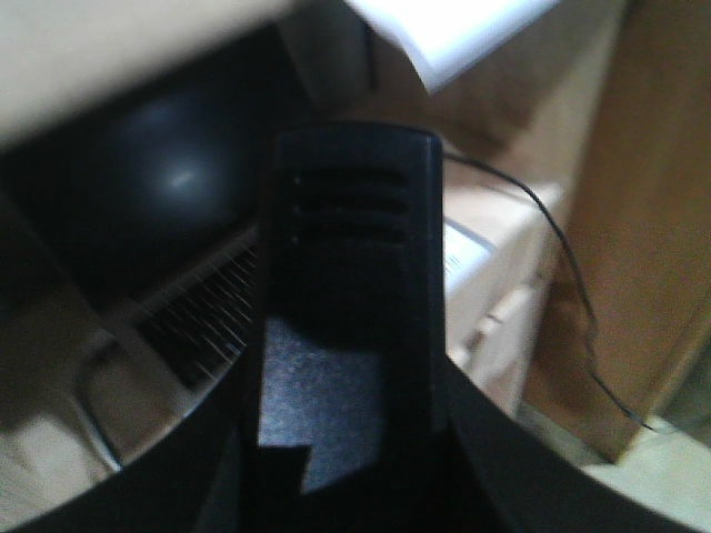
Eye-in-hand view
Operator: Camera-to-blurred black stapler at (x=346, y=255) range? Answer in centimeters. Leave out the unit.
Robot: 8.7
Operator: Camera-to-spot at pixel (x=129, y=374) range? Answer in centimeters. Leave out the unit.
Robot: 47.3
Operator: Camera-to-spot at pixel (x=276, y=144) range? Answer in centimeters. Leave out the unit.
Robot: 9.5
Operator: Camera-to-spot at pixel (x=554, y=345) range? Answer in centimeters. Leave out the unit.
Robot: 99.9
Operator: Camera-to-spot at pixel (x=567, y=454) range? Answer in centimeters. Leave out the unit.
Robot: 114.0
Operator: Camera-to-spot at pixel (x=316, y=292) range? Answer in centimeters. Leave out the unit.
Robot: 8.6
Operator: Give me the range from the camera to the spot at pixel (x=330, y=466). Answer in centimeters. Leave out the unit.
Robot: 7.6
Operator: I'm wondering how far the spot at pixel (x=567, y=454) is from the blurred black stapler at (x=346, y=255). Answer in centimeters. Leave out the unit.
Robot: 123.3
